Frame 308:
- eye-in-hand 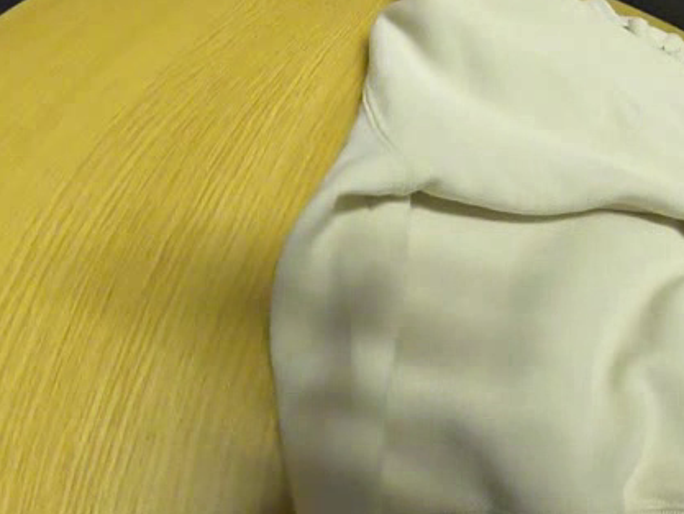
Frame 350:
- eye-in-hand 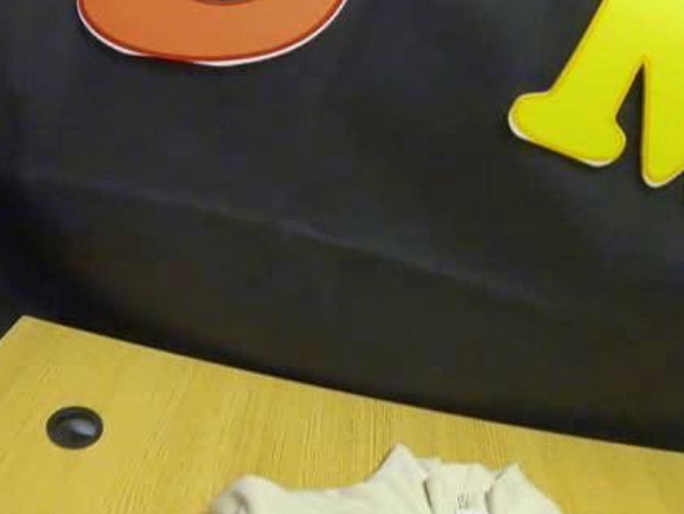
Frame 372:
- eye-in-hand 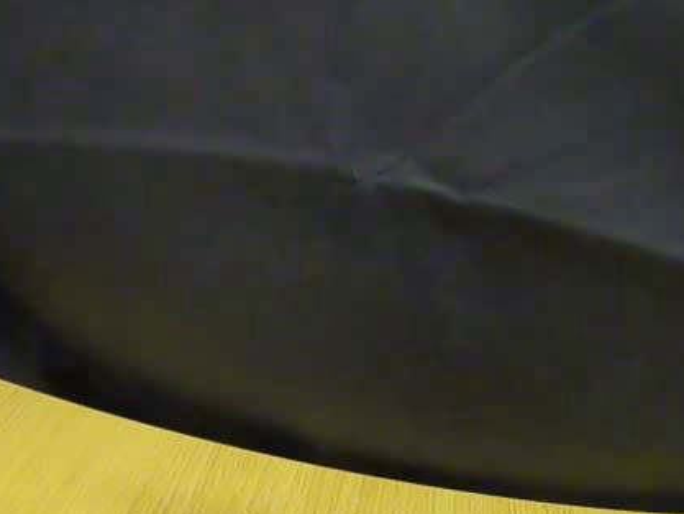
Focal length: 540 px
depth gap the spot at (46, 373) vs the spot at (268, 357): 0.04 m
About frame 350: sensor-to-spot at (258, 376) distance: 0.54 m
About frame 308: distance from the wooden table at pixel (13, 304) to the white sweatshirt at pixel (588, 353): 0.21 m
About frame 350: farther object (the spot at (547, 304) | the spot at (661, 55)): the spot at (547, 304)
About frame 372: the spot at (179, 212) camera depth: 0.23 m
